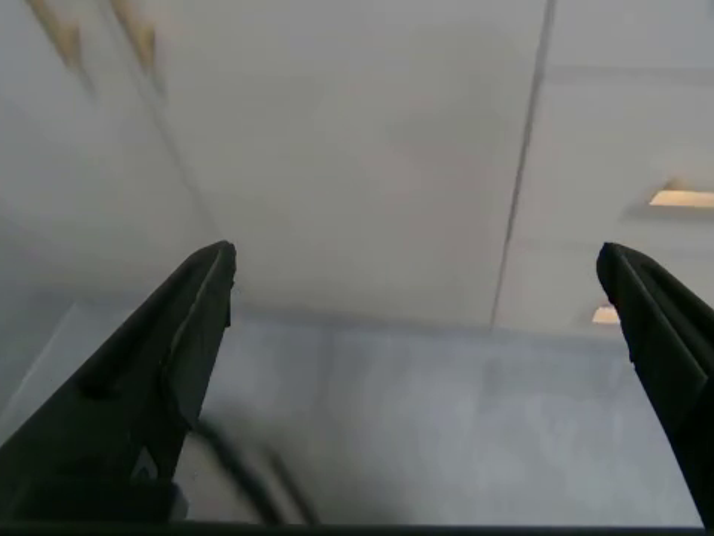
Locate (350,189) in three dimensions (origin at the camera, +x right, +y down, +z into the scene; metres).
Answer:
(-0.006, -0.086, 0.540)

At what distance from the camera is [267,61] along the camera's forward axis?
0.434 m

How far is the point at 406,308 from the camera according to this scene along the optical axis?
0.711 m

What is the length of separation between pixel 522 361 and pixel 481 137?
1.472 ft

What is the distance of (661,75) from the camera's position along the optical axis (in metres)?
0.371

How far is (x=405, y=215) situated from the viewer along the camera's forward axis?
554 millimetres

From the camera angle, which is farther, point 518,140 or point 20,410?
point 20,410

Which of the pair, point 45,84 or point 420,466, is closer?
point 45,84

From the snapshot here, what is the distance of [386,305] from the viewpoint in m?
0.716

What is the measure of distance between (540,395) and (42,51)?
0.758 metres

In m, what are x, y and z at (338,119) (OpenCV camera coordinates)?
(-0.016, -0.141, 0.467)

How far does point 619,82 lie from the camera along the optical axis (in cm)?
38.3

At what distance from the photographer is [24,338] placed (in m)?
0.901

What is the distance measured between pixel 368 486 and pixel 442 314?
282 millimetres

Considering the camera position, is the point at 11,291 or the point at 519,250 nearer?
the point at 519,250

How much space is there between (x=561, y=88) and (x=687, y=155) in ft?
0.460

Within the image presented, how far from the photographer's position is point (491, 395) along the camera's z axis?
0.759m

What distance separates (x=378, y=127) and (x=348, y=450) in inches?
20.31

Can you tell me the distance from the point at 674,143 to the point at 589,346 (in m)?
0.421

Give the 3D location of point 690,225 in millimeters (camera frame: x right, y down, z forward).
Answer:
(348, -44, 485)

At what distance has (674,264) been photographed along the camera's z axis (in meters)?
0.537
